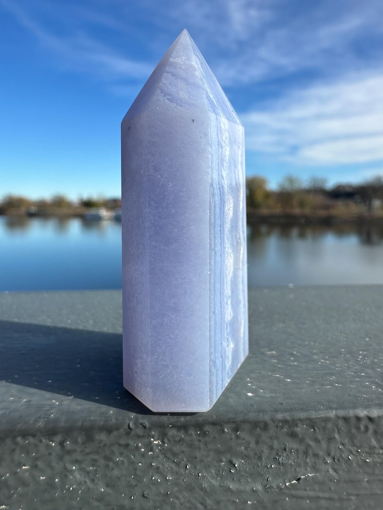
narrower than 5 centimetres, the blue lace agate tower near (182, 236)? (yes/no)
yes
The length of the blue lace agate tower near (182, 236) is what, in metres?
0.084 metres
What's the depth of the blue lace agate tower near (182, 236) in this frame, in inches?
4.8 inches
